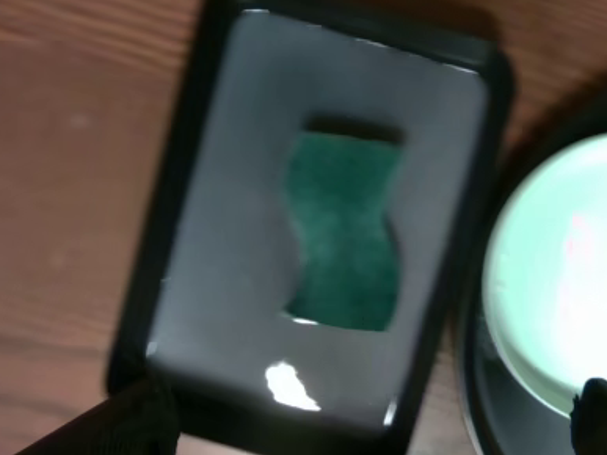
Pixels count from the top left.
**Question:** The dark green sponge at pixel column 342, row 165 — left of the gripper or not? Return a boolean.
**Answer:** true

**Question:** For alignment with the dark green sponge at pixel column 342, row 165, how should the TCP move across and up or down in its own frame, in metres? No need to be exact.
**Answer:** 0.02m to the left, 0.03m down

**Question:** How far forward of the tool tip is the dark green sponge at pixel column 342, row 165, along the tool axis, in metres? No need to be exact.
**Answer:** about 0.21m

